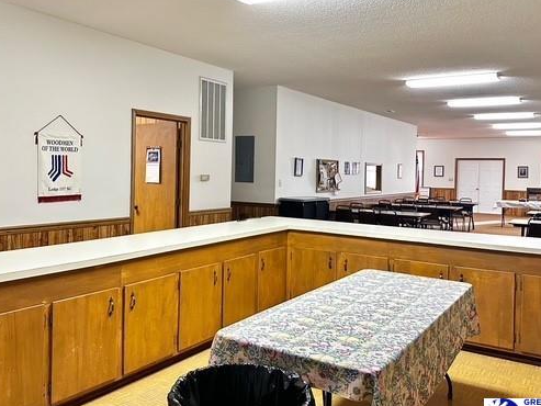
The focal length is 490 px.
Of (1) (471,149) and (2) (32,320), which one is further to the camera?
(1) (471,149)

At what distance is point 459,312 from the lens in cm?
262

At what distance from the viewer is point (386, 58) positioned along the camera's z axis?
5.77 metres

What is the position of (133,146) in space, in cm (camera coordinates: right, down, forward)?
(-149, -62, 528)

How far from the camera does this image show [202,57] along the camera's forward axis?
5.91 meters

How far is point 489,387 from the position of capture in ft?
10.6

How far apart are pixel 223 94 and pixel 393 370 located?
5.38m

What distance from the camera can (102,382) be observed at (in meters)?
2.96

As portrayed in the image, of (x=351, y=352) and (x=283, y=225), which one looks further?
(x=283, y=225)

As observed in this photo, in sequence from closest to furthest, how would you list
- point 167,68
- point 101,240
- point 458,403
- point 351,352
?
point 351,352
point 458,403
point 101,240
point 167,68

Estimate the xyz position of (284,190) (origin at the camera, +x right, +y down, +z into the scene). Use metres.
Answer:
(0.24, -0.21, 8.06)

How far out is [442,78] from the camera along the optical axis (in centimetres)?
678

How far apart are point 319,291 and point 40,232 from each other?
2909mm

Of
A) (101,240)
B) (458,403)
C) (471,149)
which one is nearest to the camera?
(458,403)

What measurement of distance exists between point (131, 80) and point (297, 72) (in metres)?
2.49

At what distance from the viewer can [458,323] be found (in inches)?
102

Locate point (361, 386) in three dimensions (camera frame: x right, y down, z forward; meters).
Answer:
(0.31, 0.62, 1.68)

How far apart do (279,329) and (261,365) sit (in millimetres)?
277

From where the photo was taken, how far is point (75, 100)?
463cm

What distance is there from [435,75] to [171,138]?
3679 mm

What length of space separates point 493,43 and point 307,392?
4541mm

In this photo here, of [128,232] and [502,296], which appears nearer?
[502,296]

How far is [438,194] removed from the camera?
692 inches
